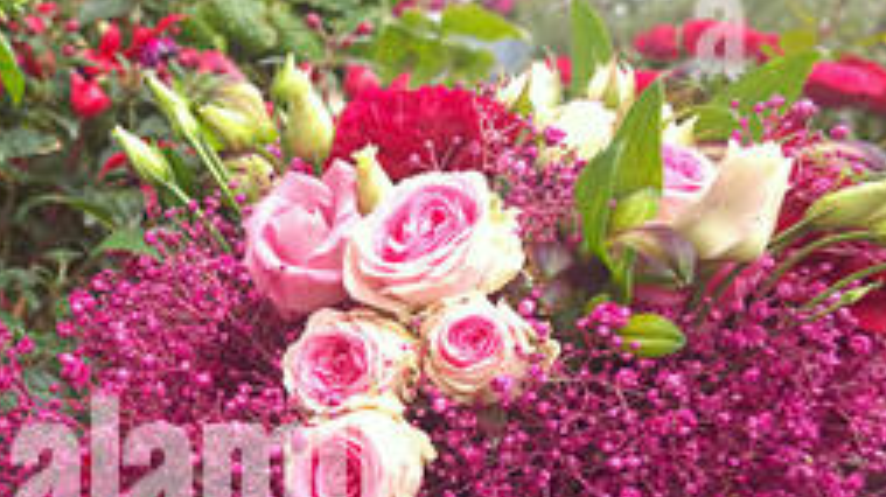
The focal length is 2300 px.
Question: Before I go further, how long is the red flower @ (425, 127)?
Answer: 7.7 cm.

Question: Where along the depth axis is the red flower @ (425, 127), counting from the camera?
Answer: 92.8 cm.

